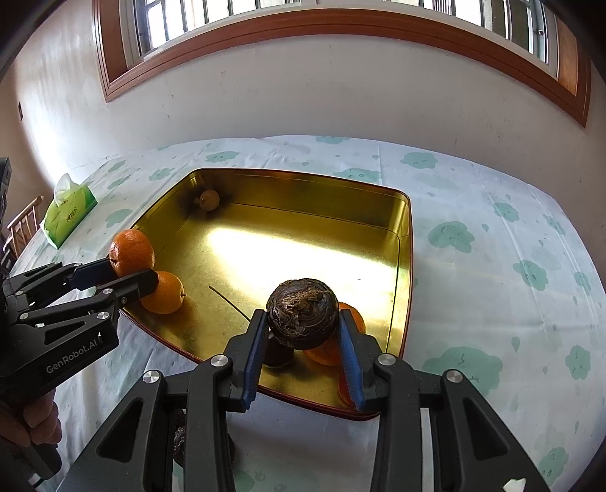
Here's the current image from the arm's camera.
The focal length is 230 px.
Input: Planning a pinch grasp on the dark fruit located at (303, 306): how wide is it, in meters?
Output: approx. 0.035 m
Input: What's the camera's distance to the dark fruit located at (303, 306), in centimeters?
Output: approx. 10.7 cm
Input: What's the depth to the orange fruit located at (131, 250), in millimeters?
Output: approx. 137 mm
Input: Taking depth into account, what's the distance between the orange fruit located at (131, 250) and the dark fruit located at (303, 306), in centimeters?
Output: approx. 13.1 cm
